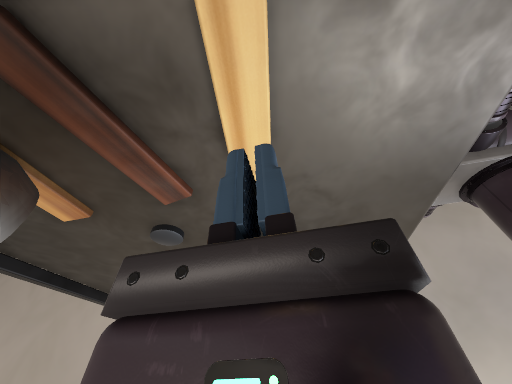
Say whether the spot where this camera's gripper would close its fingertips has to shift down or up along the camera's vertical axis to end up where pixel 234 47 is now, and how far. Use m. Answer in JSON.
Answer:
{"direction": "up", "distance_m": 0.099}

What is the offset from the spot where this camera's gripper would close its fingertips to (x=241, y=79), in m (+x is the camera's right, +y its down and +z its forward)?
(-0.013, -0.083, 0.046)

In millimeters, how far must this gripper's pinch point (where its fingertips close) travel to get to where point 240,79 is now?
96

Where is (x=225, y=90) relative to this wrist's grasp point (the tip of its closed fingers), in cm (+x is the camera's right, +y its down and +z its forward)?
(-2.8, -7.7, 5.3)

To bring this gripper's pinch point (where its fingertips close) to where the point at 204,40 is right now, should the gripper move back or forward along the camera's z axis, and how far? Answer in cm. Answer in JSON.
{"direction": "forward", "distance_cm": 2.5}

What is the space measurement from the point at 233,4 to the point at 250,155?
5.14 inches

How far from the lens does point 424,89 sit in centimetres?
20.1

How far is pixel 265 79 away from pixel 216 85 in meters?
0.04

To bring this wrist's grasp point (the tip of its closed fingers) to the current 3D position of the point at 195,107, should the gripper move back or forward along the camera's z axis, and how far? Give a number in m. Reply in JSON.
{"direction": "forward", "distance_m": 0.077}

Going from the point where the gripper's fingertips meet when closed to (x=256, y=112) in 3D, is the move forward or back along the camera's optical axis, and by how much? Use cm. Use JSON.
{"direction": "forward", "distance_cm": 6.9}

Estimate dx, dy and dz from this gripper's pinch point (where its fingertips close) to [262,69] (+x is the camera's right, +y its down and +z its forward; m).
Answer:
(0.005, -0.089, 0.041)

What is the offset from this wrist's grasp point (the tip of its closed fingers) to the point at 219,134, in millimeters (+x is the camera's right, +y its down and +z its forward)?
(-41, -51, 101)

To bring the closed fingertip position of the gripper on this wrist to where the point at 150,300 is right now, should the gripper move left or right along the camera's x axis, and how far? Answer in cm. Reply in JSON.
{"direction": "left", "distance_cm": 3.3}

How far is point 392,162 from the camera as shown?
0.889 feet

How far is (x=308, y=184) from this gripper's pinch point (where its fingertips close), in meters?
0.18

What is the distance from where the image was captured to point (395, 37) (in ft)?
0.56

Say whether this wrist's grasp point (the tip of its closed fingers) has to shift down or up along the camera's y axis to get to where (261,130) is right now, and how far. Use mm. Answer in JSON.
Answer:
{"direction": "up", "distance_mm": 50}

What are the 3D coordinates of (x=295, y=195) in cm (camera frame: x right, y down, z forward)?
(6.1, 0.5, 31.4)

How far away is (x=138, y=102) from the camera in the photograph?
7.94 inches
